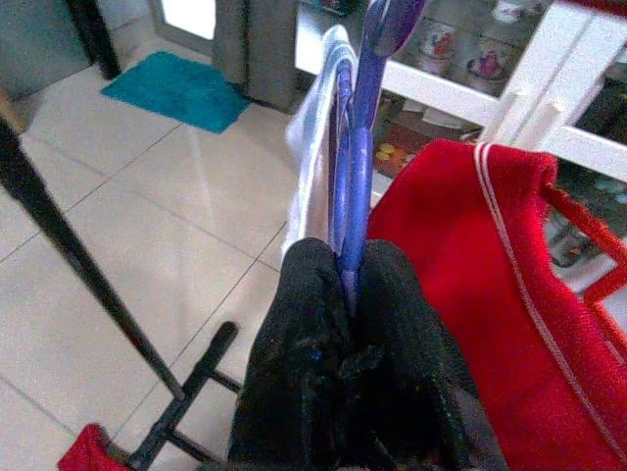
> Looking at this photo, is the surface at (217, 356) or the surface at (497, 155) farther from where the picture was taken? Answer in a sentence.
The surface at (217, 356) is deeper.
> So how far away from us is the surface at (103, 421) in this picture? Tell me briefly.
82.2 centimetres.
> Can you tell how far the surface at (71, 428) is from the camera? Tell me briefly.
Somewhere near 81.4 centimetres.
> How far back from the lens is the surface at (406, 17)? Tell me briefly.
6.4 centimetres or so.
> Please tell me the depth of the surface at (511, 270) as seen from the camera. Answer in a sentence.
I'd estimate 18.4 centimetres.
